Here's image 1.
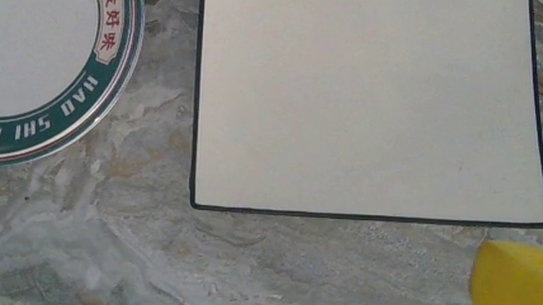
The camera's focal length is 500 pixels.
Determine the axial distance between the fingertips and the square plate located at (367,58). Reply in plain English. The square plate located at (367,58): 0.252 m.
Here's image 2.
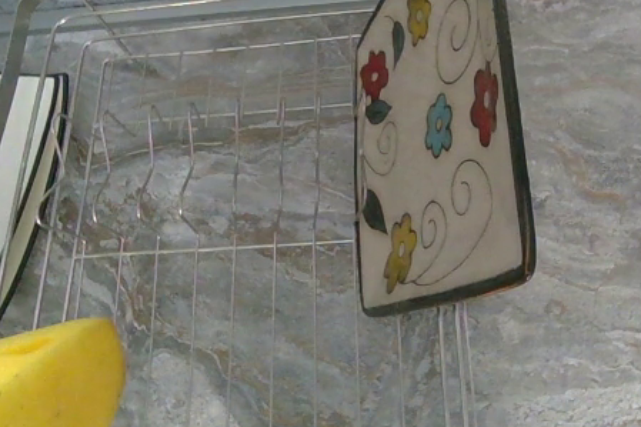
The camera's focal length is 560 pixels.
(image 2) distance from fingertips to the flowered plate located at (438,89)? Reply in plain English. Something like 0.230 m.
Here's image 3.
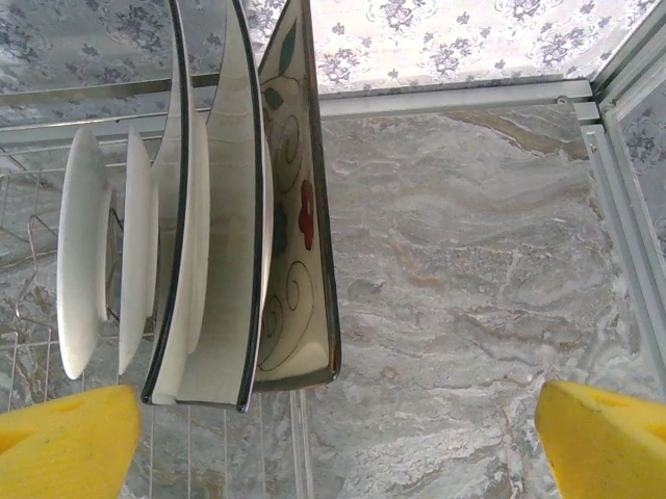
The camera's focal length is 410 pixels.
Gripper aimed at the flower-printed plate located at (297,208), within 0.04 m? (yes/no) yes
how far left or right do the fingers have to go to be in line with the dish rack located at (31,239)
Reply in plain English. 0.302 m to the left, roughly.
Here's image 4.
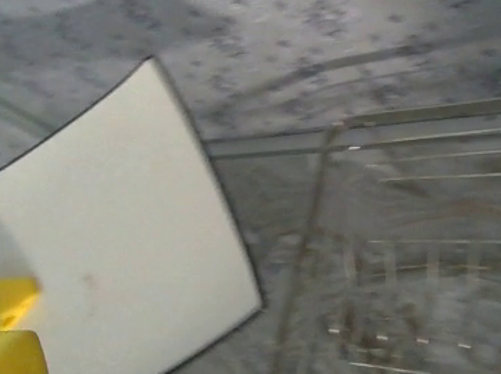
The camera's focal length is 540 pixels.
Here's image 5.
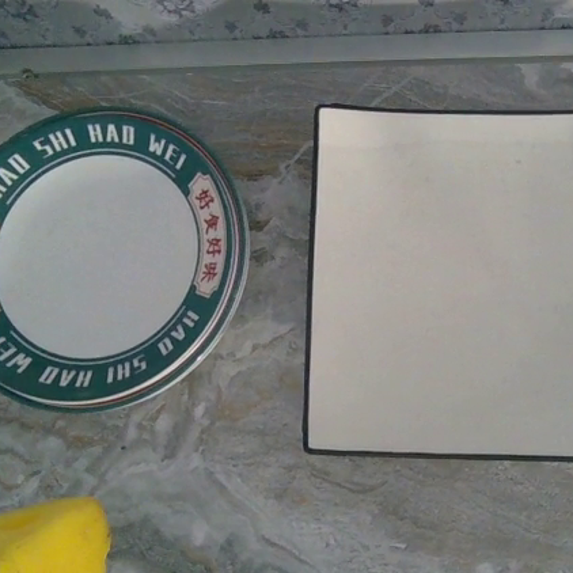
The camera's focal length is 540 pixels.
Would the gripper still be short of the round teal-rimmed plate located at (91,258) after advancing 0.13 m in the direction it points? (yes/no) yes
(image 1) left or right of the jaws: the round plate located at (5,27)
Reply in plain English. The answer is left.
